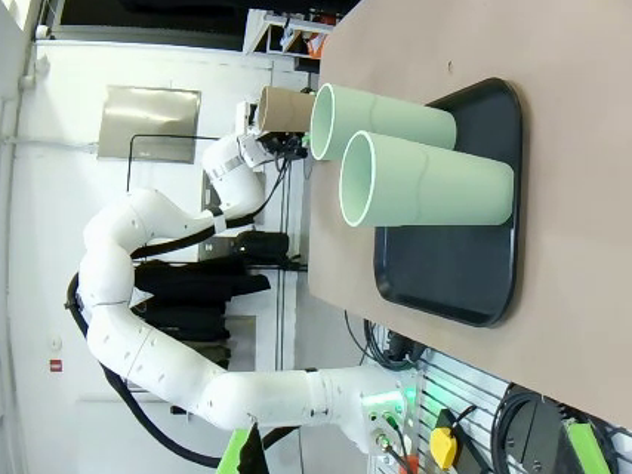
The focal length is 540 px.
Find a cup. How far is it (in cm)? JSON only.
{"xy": [344, 110], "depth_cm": 54.5}
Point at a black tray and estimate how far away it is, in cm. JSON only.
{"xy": [446, 271], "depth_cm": 64.2}
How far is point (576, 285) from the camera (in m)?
0.444
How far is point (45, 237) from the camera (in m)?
3.555
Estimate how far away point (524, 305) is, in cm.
50.9
